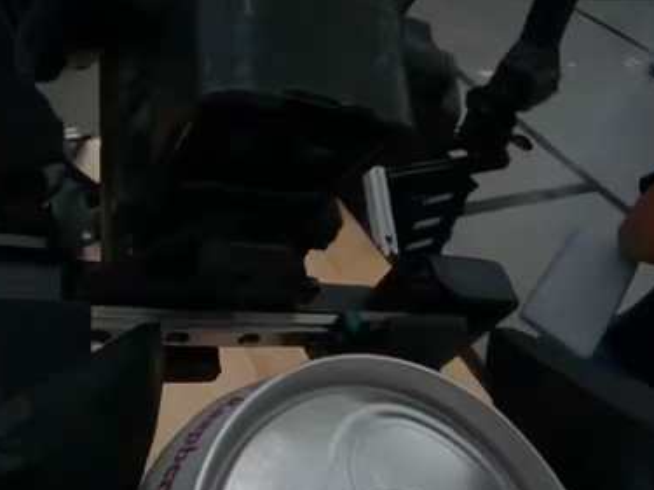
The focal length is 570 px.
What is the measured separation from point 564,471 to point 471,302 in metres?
0.076

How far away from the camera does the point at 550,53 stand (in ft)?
2.397

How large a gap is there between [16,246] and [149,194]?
0.032 m

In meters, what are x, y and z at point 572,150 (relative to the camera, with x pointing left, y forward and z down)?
(-1.165, 2.776, -0.447)

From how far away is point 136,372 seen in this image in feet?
0.279

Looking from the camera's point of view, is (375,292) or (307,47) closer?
(307,47)

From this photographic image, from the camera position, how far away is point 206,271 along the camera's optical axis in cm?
13.9

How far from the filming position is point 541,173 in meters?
2.577

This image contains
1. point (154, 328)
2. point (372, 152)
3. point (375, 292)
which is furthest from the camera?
point (375, 292)

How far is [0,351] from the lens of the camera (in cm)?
10.2

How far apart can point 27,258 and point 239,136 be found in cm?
5.6

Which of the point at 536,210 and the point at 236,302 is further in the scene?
the point at 536,210

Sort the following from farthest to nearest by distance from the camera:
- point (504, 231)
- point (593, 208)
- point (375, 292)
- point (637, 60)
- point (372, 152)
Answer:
point (637, 60), point (593, 208), point (504, 231), point (375, 292), point (372, 152)

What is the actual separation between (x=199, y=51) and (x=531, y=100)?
0.724m

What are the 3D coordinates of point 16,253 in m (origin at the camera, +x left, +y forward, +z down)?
(0.069, 0.121, 0.002)

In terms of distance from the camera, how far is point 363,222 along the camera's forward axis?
0.682 m

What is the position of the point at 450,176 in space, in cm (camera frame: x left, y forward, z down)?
(-16.7, 78.7, -9.2)

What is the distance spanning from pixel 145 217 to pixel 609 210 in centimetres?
263.1

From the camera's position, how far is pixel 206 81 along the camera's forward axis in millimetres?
103

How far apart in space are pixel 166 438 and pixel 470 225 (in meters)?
1.894

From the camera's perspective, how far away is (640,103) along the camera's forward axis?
3.308 metres

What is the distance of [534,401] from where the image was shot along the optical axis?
94mm

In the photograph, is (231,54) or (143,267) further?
(143,267)
